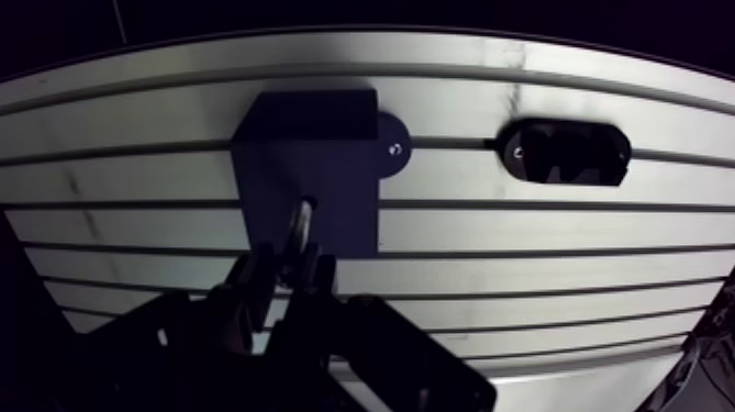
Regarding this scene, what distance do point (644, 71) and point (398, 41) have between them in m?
0.174

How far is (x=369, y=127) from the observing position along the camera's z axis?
0.209 metres

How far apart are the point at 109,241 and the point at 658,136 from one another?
471 millimetres

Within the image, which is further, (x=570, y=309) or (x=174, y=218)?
(x=570, y=309)

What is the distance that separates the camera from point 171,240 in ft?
1.078

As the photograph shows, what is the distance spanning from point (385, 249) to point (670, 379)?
49.0 cm

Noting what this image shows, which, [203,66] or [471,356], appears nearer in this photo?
[203,66]

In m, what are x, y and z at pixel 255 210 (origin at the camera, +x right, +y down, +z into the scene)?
(-0.060, 0.002, 0.222)

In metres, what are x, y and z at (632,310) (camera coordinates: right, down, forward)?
(0.287, 0.111, 0.380)

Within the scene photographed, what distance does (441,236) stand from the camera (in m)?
0.322

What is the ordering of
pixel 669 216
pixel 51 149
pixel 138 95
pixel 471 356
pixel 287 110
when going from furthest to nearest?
1. pixel 471 356
2. pixel 669 216
3. pixel 51 149
4. pixel 138 95
5. pixel 287 110

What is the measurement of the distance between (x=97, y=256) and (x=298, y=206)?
271mm

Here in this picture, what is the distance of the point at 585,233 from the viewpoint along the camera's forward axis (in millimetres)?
319

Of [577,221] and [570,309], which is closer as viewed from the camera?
[577,221]

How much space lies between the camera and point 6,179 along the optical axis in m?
0.291

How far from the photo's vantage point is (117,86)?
0.255 metres

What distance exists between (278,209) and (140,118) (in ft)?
0.449

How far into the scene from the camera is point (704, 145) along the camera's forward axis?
0.866ft

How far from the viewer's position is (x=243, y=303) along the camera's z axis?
13.3cm

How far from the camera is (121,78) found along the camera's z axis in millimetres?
245

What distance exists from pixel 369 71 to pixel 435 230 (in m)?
0.131

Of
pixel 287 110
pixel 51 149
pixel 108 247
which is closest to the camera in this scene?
pixel 287 110

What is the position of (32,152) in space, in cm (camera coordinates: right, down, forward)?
(-28.7, -4.9, 27.5)
